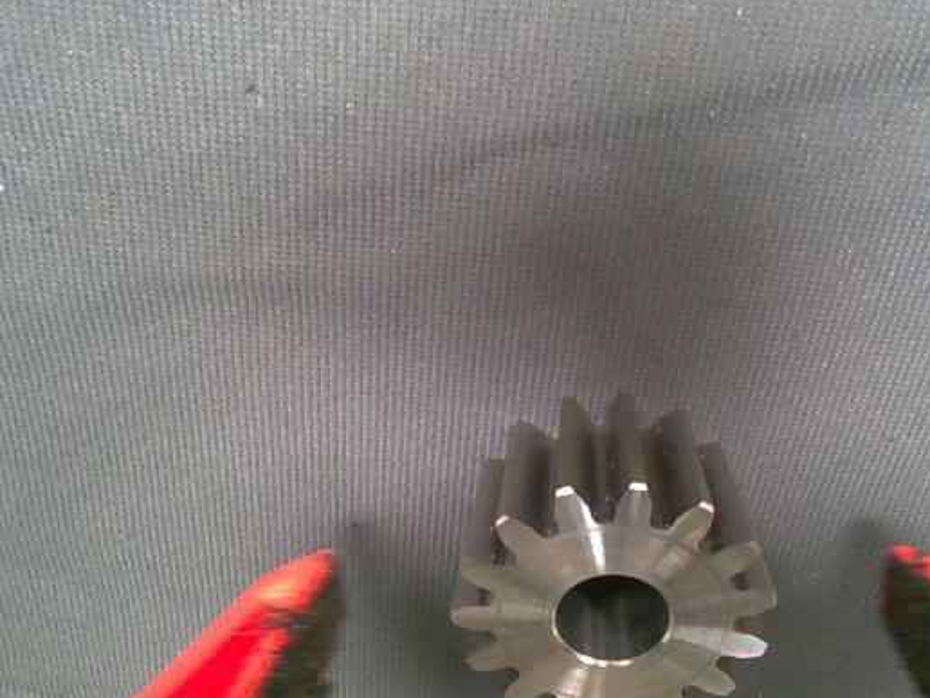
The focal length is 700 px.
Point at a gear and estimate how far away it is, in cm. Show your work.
Position in the image: (613, 569)
Opposite edges: (459, 625), (744, 511)
Apparent size = sqrt((744 - 459)^2 + (625 - 511)^2) = 307 px
True size: about 4.0 cm
Distance = focal length * true size / apparent size = 700 * 4.0 / 307 = 9.1 cm
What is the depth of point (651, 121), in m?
0.086
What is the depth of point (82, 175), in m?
0.090
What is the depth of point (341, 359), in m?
0.101
